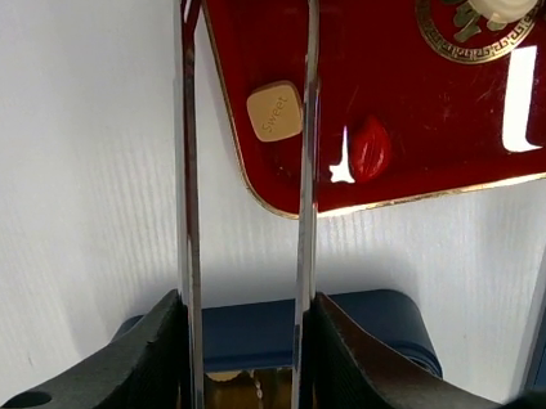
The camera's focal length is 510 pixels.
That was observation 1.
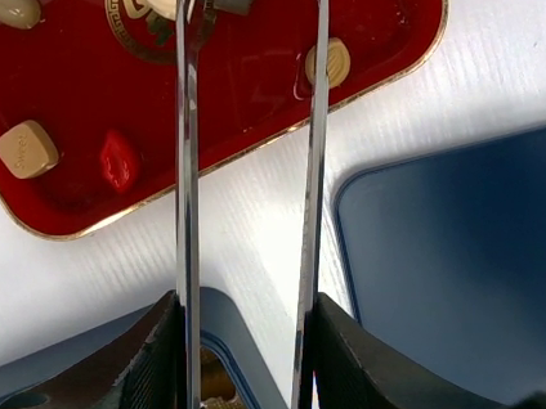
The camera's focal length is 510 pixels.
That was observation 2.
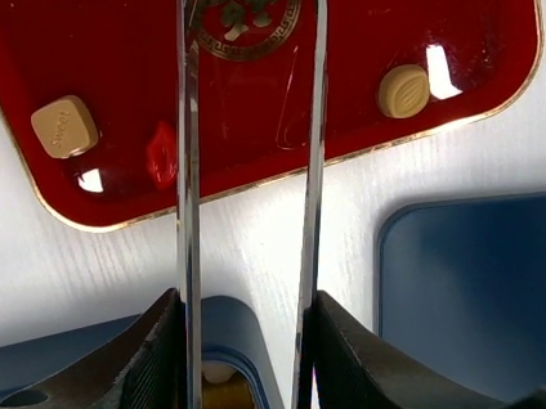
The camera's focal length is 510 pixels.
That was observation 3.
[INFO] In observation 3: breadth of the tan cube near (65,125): 27 mm.
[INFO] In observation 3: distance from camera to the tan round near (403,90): 227 mm.
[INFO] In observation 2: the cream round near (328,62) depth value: 243 mm.
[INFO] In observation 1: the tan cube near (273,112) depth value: 238 mm.
